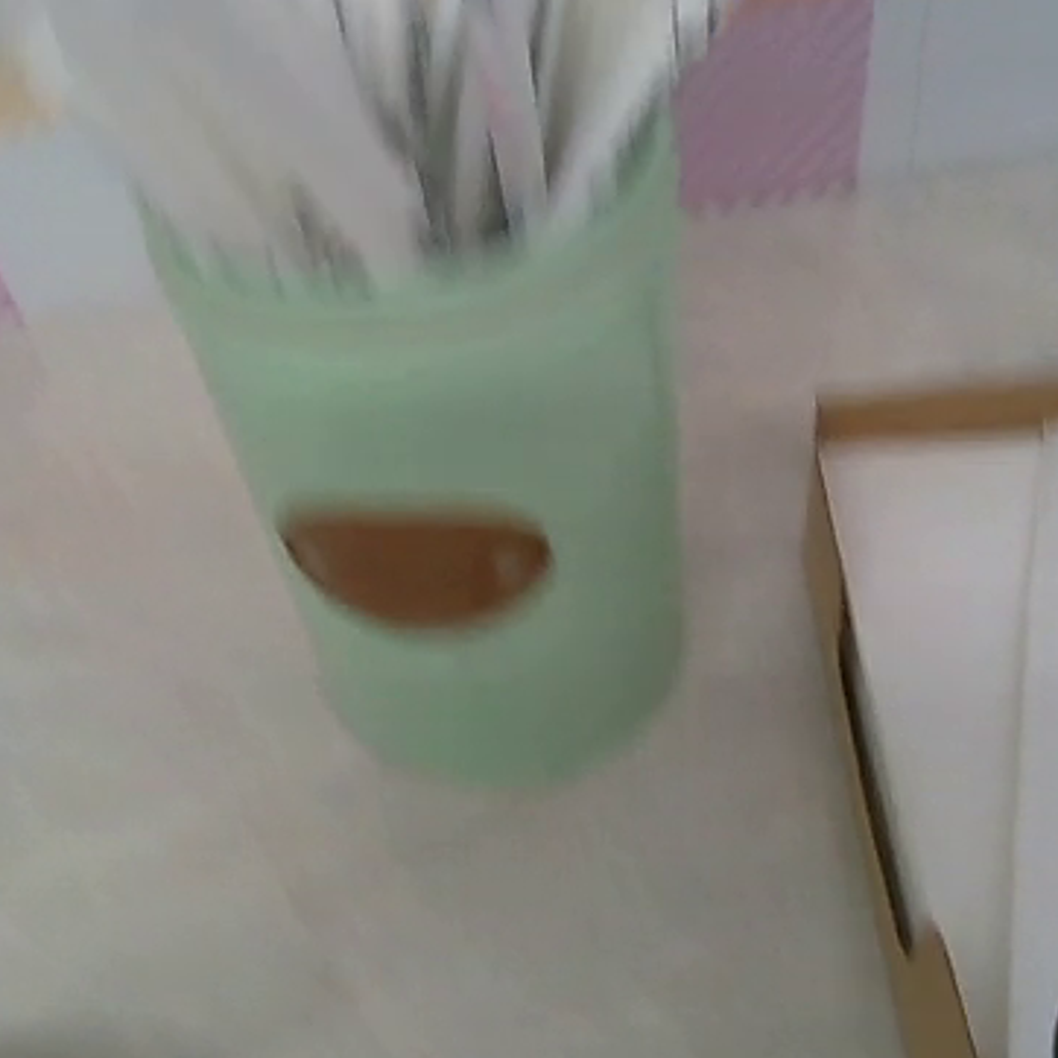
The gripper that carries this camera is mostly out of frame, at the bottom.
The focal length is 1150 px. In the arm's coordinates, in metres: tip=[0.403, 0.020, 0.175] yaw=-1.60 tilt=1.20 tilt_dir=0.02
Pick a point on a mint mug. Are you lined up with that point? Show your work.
Mint mug: pixel (477, 539)
Going straight down, the gripper lands: below the image
Error right in the image ≈ -0.014 m
Error up in the image ≈ 0.126 m
Image right, in the arm's axes = (cos(yaw), sin(yaw)) = (cos(-1.60), sin(-1.60)) = (-0.029, -1.000)
Image up, in the arm's axes = (-sin(yaw), cos(yaw)) = (1.000, -0.029)
Move = error right × image right + error up × image up = -0.014 × (-0.029, -1.000) + 0.126 × (1.000, -0.029) = (0.126, 0.010) m
Goal = tip + move = (0.403, 0.020) + (0.126, 0.010) = (0.529, 0.030) m
Distance to move = √(0.126² + 0.010²) = 0.126 m
Lined up (within 0.02 m)? 0.126 ≥ 0.02, so no
